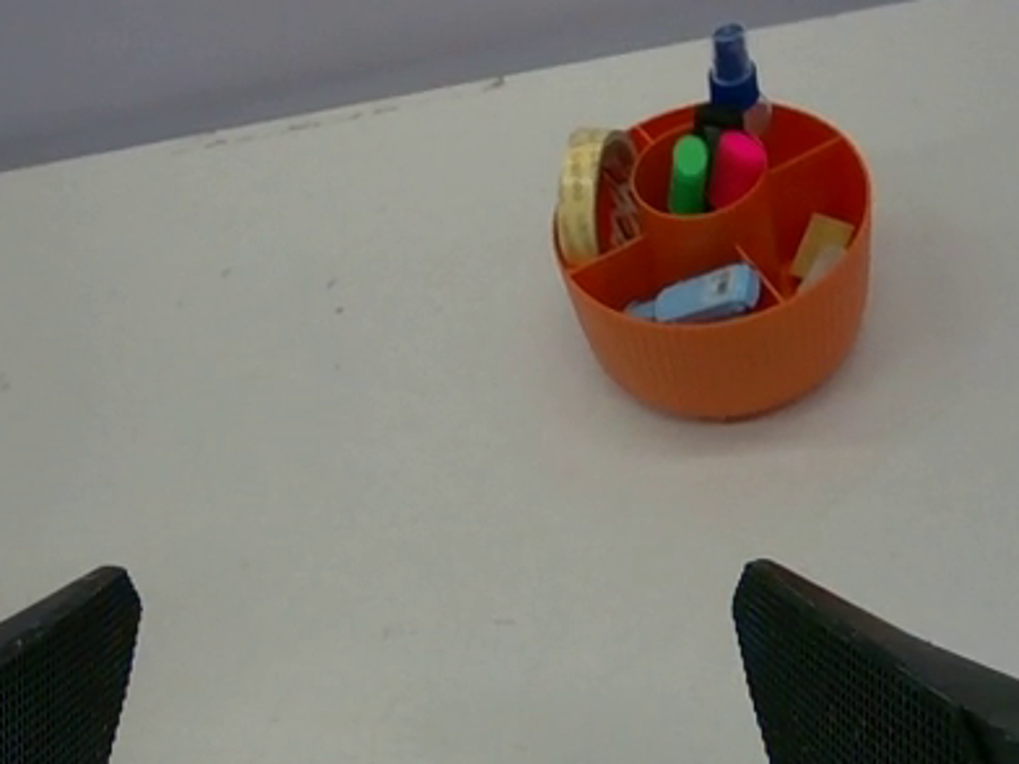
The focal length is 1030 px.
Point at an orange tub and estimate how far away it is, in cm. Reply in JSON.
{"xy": [744, 367], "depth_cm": 47.5}
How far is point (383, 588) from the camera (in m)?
0.541
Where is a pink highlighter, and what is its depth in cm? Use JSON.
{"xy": [739, 159], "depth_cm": 45.2}
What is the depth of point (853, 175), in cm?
48.4
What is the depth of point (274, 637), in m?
0.546
